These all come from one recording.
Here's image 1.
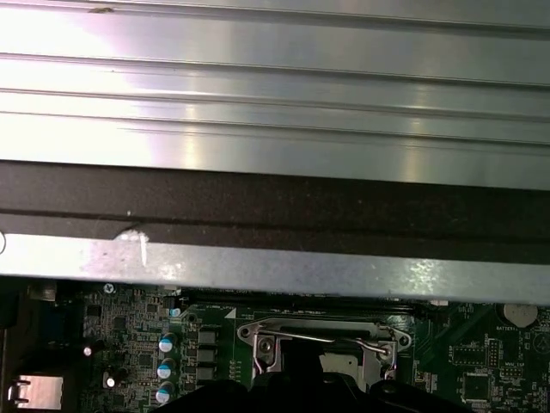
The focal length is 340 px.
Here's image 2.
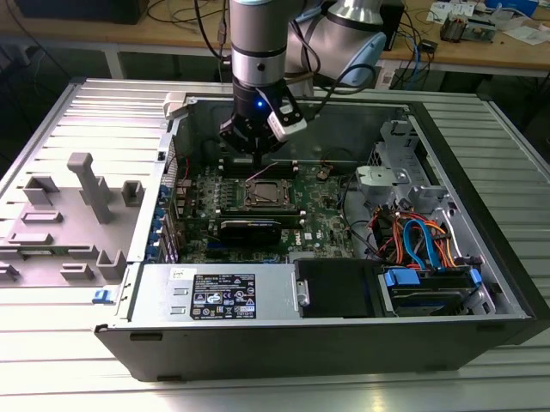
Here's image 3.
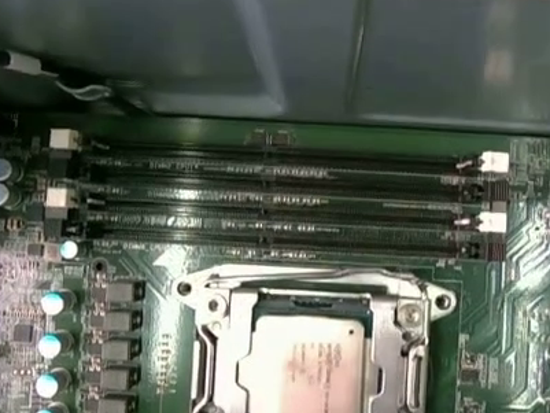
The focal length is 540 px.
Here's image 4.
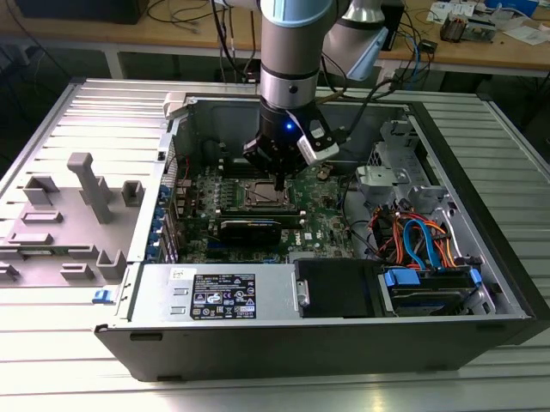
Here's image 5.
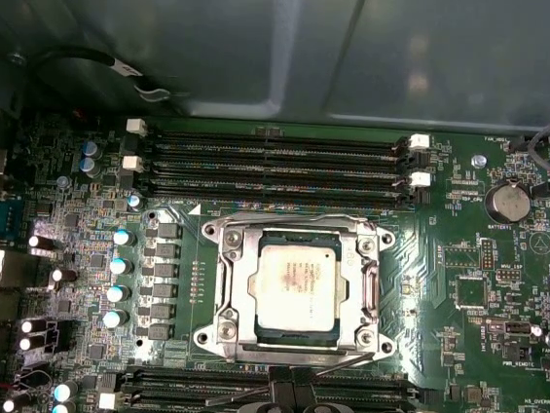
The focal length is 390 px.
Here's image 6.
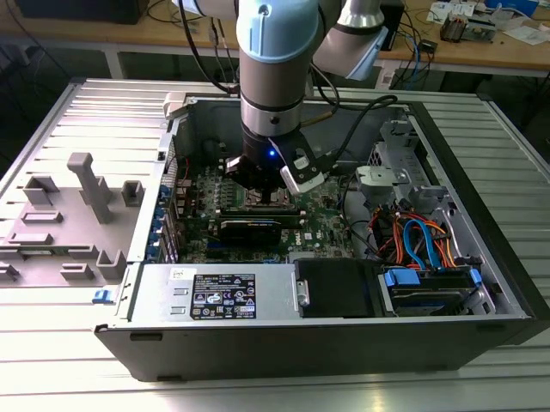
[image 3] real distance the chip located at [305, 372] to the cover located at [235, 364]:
1 inch
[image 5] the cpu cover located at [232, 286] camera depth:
8 inches
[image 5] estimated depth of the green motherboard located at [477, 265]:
8 inches
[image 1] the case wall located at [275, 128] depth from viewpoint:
9 inches
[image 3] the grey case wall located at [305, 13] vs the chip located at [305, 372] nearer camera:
the grey case wall
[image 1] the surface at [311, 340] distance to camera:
8 inches
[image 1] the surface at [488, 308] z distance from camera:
8 inches
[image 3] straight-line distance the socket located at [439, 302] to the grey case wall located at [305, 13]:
5 inches
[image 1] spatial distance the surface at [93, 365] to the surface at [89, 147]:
6 inches
